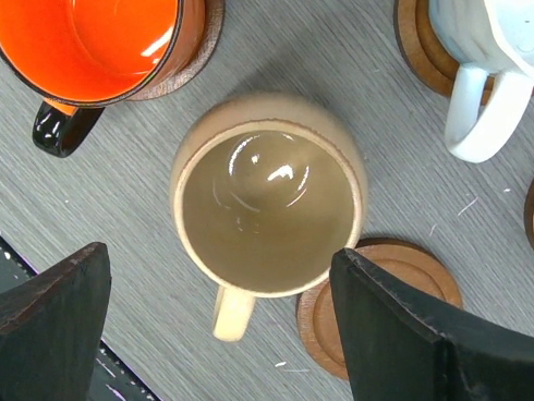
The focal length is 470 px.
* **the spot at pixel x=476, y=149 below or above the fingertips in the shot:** above
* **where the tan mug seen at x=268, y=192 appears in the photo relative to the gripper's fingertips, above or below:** above
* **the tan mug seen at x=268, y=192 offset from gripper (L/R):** 2.9 cm to the right
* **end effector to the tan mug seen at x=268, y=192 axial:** 11.1 cm
